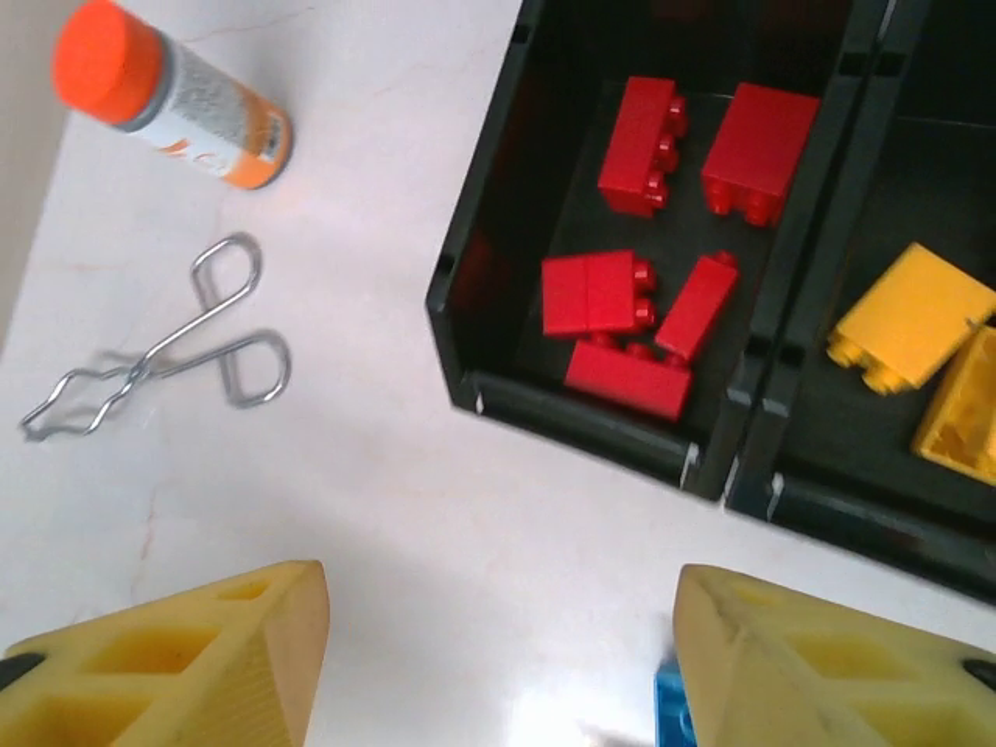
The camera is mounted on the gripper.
1. What's the planar correction from the current tool axis to the black rectangular plastic bin at [490, 234]?
Left by 0.005 metres, up by 0.013 metres.
2. how far do the fingers have to go forward to get to the black rectangular plastic bin at [490, 234]
[1] 0.087 metres [2] 0.339 metres [3] 0.171 metres [4] 0.044 metres
3
